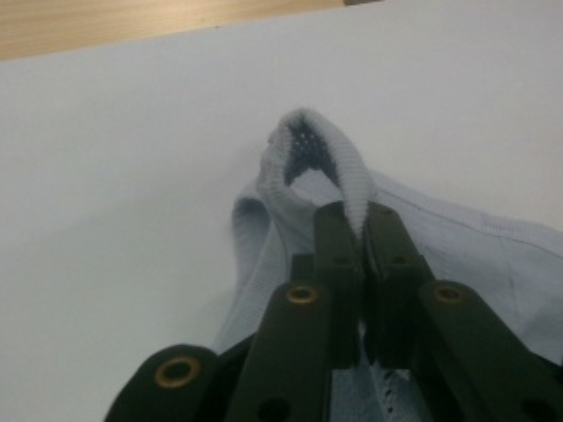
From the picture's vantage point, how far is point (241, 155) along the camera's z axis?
0.223 meters

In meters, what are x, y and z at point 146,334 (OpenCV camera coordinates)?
(-0.060, 0.056, 0.177)

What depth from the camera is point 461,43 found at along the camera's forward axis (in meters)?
0.300

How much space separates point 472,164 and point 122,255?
0.722 ft

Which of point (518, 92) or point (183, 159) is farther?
point (518, 92)

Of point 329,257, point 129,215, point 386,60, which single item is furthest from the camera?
point 386,60

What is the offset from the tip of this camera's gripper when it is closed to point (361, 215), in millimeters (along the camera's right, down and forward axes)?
(3, -6, -5)

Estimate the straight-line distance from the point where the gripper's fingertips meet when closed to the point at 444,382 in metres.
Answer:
0.056

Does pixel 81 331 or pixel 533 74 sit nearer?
pixel 81 331

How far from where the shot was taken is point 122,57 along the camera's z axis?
239 millimetres

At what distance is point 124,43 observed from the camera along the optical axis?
24.3 cm

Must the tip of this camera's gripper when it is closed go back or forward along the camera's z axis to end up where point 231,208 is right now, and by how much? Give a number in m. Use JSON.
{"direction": "forward", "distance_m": 0.096}

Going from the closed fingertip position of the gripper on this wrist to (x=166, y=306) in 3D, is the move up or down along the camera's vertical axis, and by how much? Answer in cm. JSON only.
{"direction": "down", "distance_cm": 3.7}

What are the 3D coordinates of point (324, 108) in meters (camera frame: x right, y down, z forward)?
(0.028, -0.067, 0.248)

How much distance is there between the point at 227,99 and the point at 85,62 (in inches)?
3.30

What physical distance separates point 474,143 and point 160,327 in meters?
0.228

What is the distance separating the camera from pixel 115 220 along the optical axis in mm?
197

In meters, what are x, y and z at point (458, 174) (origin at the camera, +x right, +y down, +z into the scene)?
(0.117, -0.024, 0.243)

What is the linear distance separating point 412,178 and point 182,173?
13.8cm

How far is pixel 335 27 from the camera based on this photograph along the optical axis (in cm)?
28.1

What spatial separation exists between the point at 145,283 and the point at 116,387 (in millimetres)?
45

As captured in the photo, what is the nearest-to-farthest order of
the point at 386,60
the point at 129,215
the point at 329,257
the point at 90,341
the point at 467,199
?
the point at 329,257
the point at 90,341
the point at 129,215
the point at 467,199
the point at 386,60

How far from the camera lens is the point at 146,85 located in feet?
0.764

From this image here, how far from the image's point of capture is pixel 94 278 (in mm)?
184

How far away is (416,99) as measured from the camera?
0.264 meters

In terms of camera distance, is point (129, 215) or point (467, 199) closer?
point (129, 215)

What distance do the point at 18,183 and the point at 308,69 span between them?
0.180m
